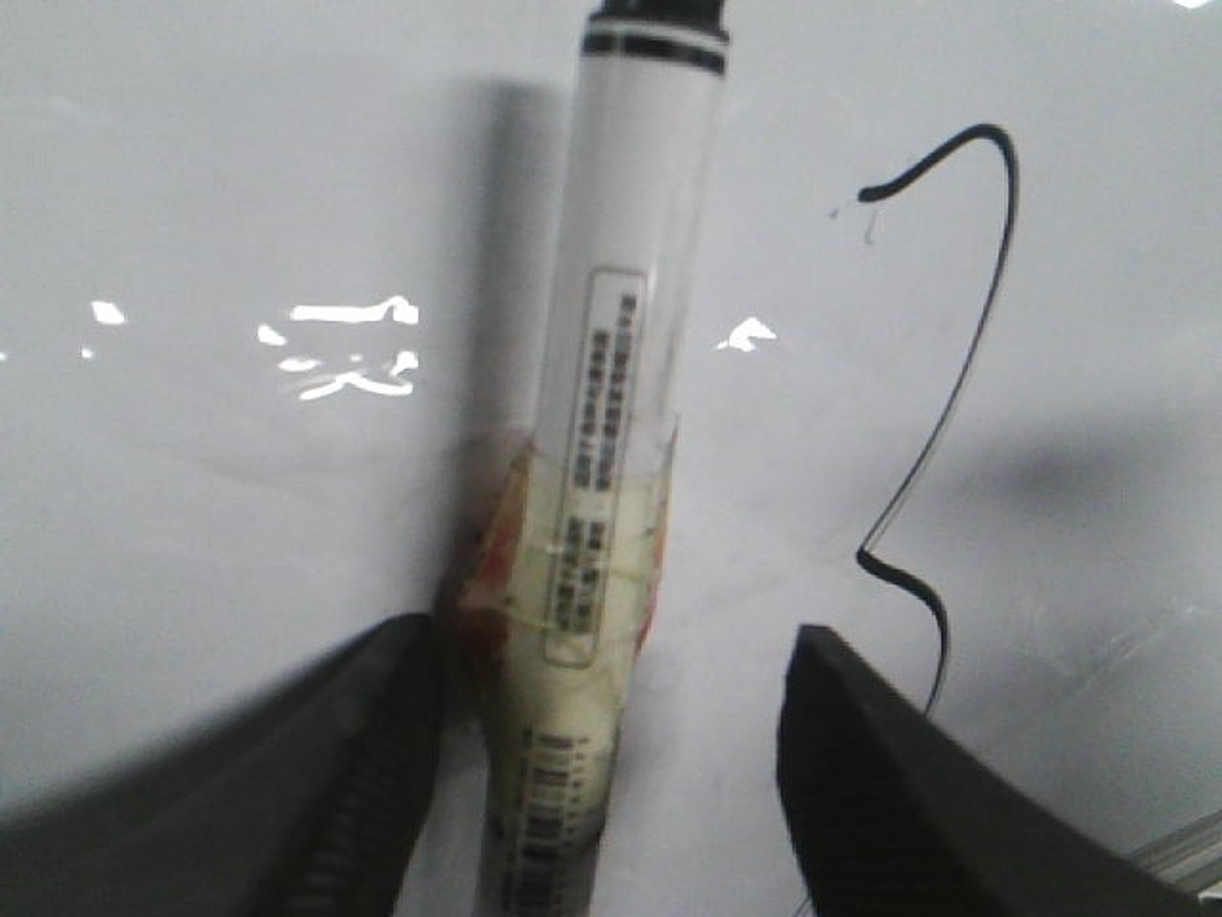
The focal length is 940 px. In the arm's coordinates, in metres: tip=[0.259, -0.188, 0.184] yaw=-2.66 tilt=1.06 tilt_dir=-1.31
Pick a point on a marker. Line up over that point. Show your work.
Marker: at (611, 383)
Where the gripper would land: (608, 688)
Error right in the picture ≈ -0.015 m
Error up in the picture ≈ 0.016 m
Picture right, in the arm's axes = (cos(yaw), sin(yaw)) = (cos(-2.66), sin(-2.66)) = (-0.886, -0.463)
Picture up, in the arm's axes = (-sin(yaw), cos(yaw)) = (0.463, -0.886)
Move = error right × picture right + error up × picture up = -0.015 × (-0.886, -0.463) + 0.016 × (0.463, -0.886) = (0.021, -0.007) m
Goal = tip + move = (0.259, -0.188) + (0.021, -0.007) = (0.280, -0.195) m
Distance to move = √(0.021² + (-0.007)²) = 0.022 m
Lined up already (within 0.02 m)? 0.022 ≥ 0.02, so no
